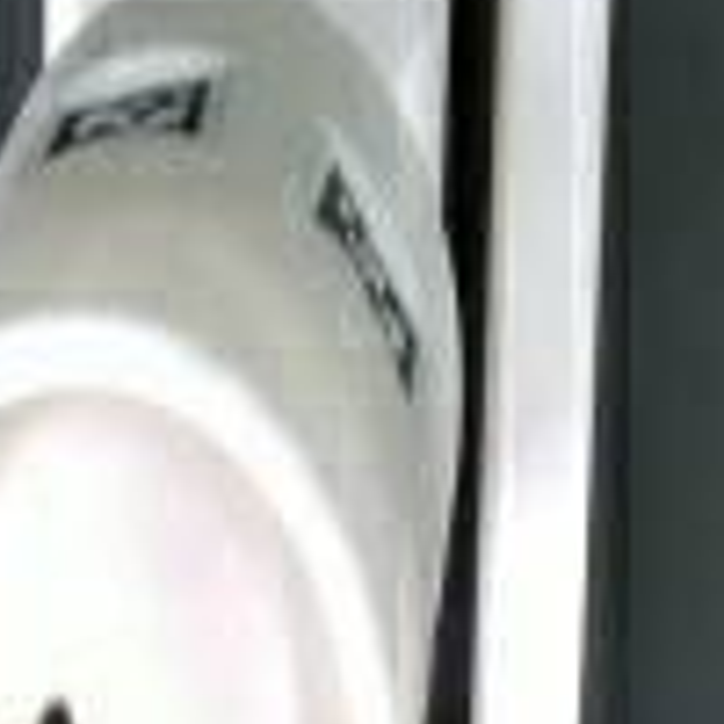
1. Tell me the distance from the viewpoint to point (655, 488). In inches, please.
It's roughly 10.8 inches from the lens.
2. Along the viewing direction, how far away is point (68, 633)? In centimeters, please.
Maybe 13.9 centimeters.
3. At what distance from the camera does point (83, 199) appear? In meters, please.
It's 0.139 meters away.
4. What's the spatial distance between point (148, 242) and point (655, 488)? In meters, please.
About 0.173 meters apart.
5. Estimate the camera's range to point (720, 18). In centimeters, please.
That's 26.0 centimeters.
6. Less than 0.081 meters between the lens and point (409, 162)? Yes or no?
no
